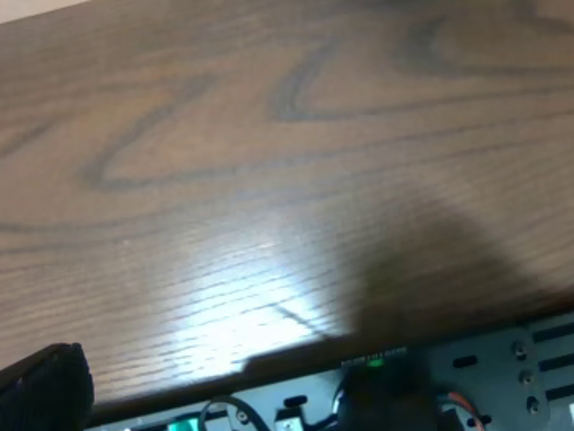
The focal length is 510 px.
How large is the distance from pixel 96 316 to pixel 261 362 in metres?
0.12

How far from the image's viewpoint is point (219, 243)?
1.160 ft

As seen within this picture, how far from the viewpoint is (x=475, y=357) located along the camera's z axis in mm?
313

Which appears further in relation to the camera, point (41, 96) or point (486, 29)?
point (41, 96)

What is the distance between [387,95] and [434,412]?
0.20 metres

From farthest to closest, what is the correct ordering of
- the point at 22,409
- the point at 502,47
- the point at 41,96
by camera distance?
the point at 41,96 → the point at 502,47 → the point at 22,409

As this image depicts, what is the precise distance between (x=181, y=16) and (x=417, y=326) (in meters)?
0.26

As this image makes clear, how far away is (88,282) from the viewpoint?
0.37 m

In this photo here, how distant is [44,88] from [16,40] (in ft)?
0.12

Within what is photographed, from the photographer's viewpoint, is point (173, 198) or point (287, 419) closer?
point (287, 419)

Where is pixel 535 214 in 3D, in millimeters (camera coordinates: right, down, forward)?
(166, 0, 326)

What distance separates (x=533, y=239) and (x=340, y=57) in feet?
0.58

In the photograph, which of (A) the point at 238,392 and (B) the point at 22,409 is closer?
(B) the point at 22,409

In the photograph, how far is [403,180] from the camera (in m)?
0.33

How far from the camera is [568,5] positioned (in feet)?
1.02

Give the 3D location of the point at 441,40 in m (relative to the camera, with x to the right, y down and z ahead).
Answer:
(0.101, -0.115, 0.322)

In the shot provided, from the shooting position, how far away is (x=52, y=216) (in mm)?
366

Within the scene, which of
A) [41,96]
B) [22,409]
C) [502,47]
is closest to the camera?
[22,409]

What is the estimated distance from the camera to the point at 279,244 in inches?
13.73

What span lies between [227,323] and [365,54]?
0.20 metres

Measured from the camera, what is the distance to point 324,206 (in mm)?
342

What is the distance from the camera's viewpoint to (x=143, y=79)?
1.143ft

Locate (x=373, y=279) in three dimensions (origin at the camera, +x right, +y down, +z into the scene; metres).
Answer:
(0.059, 0.043, 0.343)
